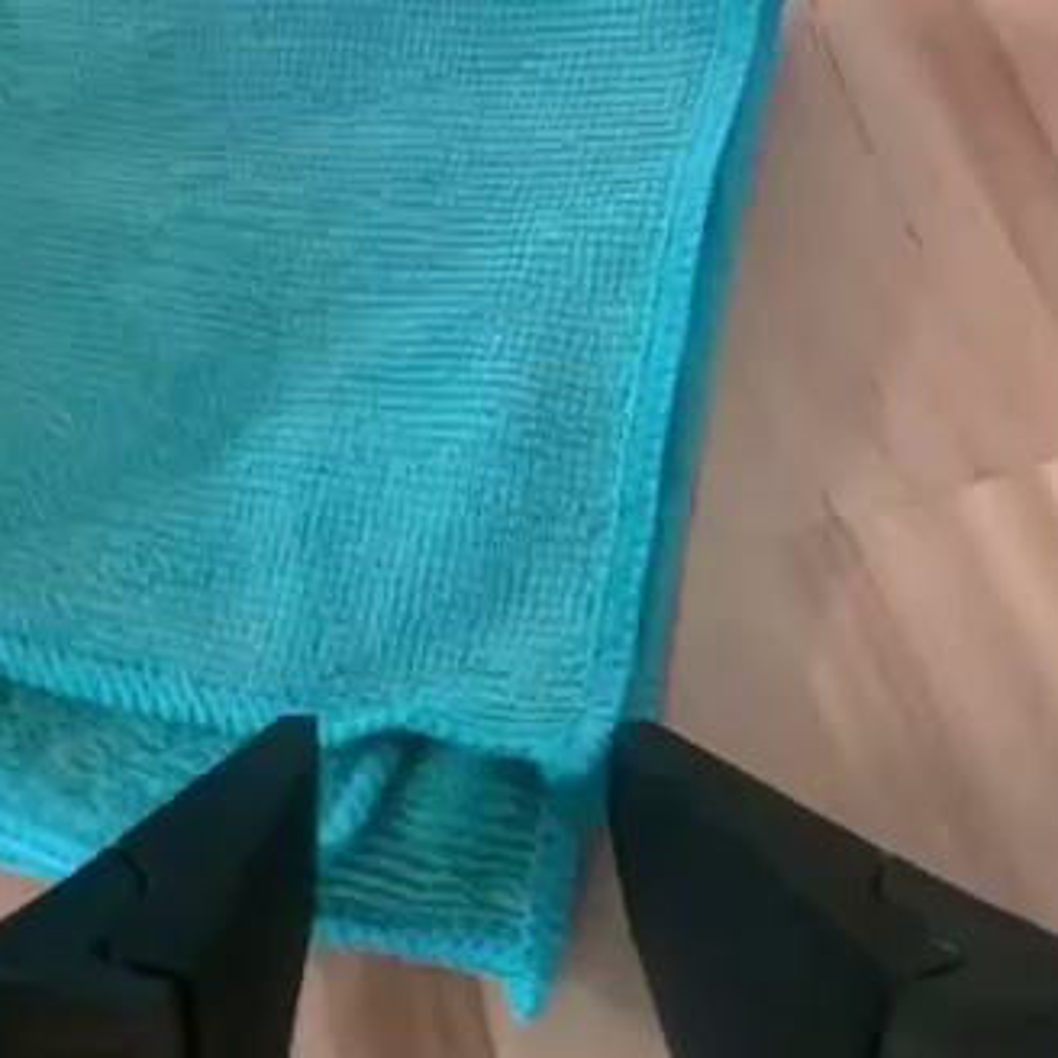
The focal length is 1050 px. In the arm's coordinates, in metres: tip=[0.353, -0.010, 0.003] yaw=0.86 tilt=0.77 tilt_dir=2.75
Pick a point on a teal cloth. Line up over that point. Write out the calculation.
Teal cloth: at (98, 430)
Going straight down, the gripper lands at: (499, 786)
Offset right in the image ≈ -0.046 m
Offset up in the image ≈ 0.045 m
Image right, in the arm's axes = (cos(yaw), sin(yaw)) = (cos(0.86), sin(0.86)) = (0.652, 0.758)
Image up, in the arm's axes = (-sin(yaw), cos(yaw)) = (-0.758, 0.652)
Move = offset right * image right + offset up * image up = -0.046 * (0.652, 0.758) + 0.045 * (-0.758, 0.652) = (-0.064, -0.006) m
Goal = tip + move = (0.353, -0.010) + (-0.064, -0.006) = (0.289, -0.016) m
Distance to move = sqrt((-0.064)^2 + (-0.006)^2) = 0.064 m
Lined up before the move (within 0.02 m)? 0.064 >= 0.02, so no
